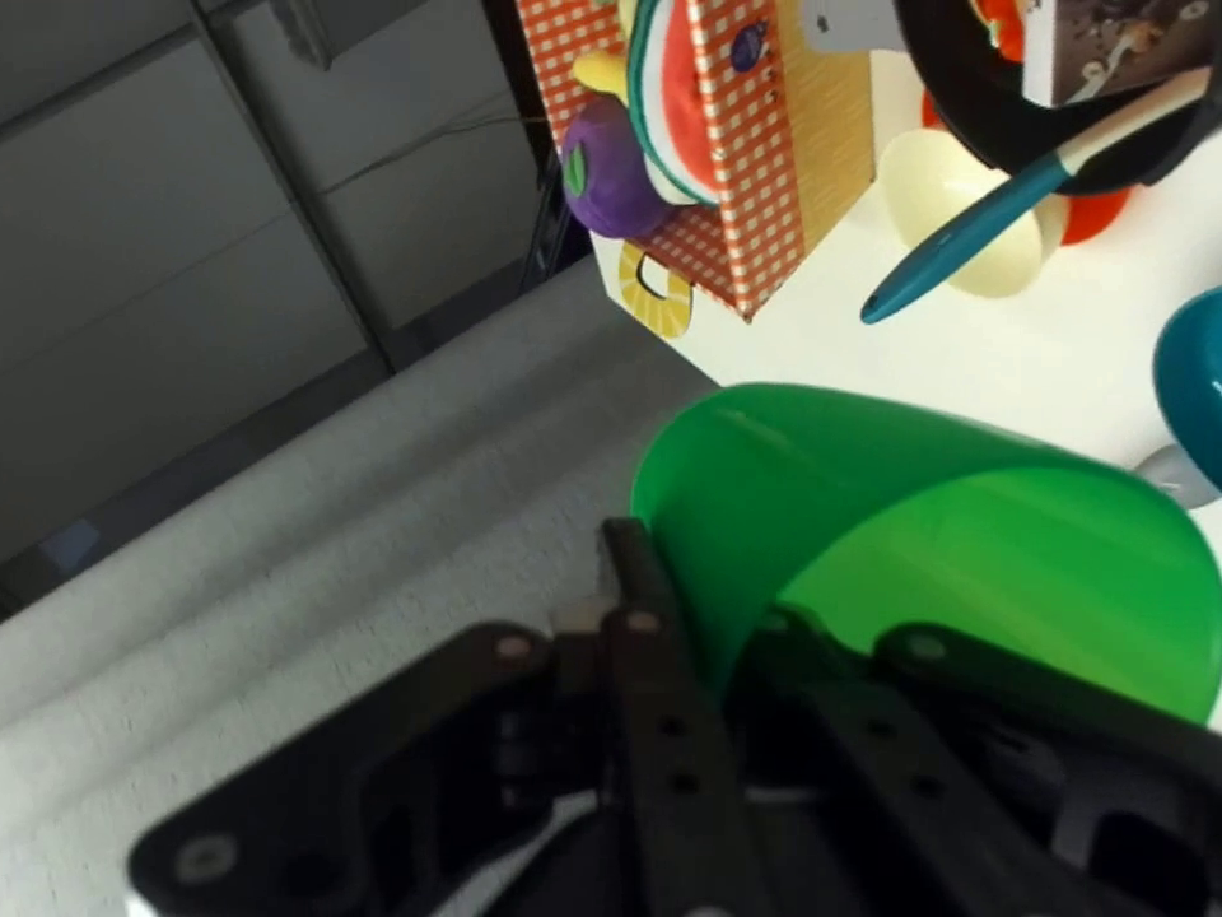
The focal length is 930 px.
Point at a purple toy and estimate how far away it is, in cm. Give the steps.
Position in the image: (618, 185)
Opposite edges: (573, 117), (641, 243)
Size in pixels = √((641 - 573)² + (243 - 117)²) = 143 px
True size ≈ 8.0 cm
Depth = focal length × true size / size in pixels = 930 × 8.0 / 143 = 52.0 cm
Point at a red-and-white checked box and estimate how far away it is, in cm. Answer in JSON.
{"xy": [764, 210], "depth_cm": 44.0}
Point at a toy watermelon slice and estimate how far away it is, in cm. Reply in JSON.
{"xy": [679, 102], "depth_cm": 41.5}
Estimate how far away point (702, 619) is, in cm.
13.5
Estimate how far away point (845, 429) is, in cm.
14.3
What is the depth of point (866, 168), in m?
0.471
